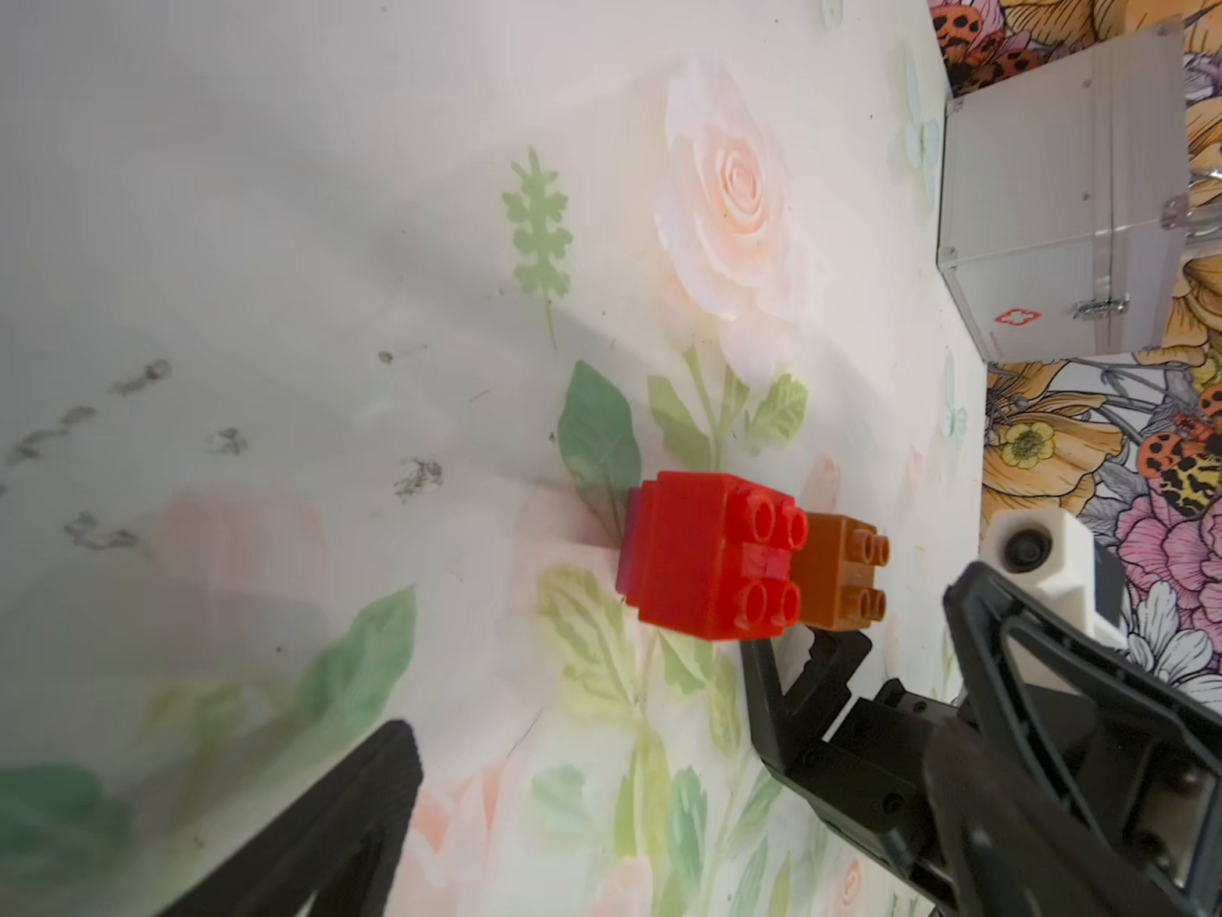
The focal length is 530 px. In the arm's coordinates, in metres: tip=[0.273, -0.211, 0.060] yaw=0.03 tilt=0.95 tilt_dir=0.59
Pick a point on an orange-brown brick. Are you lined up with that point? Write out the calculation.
Orange-brown brick: at (840, 572)
Going straight down, the gripper lands at: (501, 665)
Offset right in the picture ≈ 0.086 m
Offset up in the picture ≈ 0.014 m
Picture right, in the arm's axes = (cos(yaw), sin(yaw)) = (cos(0.03), sin(0.03)) = (1.000, 0.030)
Picture up, in the arm's axes = (-sin(yaw), cos(yaw)) = (-0.030, 1.000)
Move = offset right × picture right + offset up × picture up = 0.086 × (1.000, 0.030) + 0.014 × (-0.030, 1.000) = (0.086, 0.017) m
Goal = tip + move = (0.273, -0.211) + (0.086, 0.017) = (0.359, -0.194) m
Distance to move = √(0.086² + 0.017²) = 0.088 m
Lined up (within 0.02 m)? 0.088 ≥ 0.02, so no
